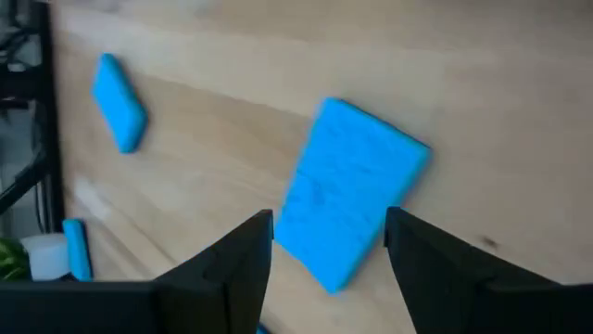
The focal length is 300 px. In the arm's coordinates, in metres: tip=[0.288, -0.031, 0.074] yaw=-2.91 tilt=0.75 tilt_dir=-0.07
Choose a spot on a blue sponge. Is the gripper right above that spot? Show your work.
Blue sponge: at (363, 161)
Spot straight below the gripper: (396, 191)
Offset right in the picture: about -0.019 m
Offset up in the picture: about 0.014 m
Picture right, in the arm's axes = (cos(yaw), sin(yaw)) = (cos(-2.91), sin(-2.91)) = (-0.973, -0.230)
Picture up, in the arm's axes = (-sin(yaw), cos(yaw)) = (0.230, -0.973)
Move = offset right * picture right + offset up * picture up = -0.019 * (-0.973, -0.230) + 0.014 * (0.230, -0.973) = (0.022, -0.009) m
Target = tip + move = (0.288, -0.031) + (0.022, -0.009) = (0.310, -0.040) m
Distance to move = sqrt(0.022^2 + (-0.009)^2) = 0.024 m
Lined up (within 0.02 m)? 0.024 >= 0.02, so no
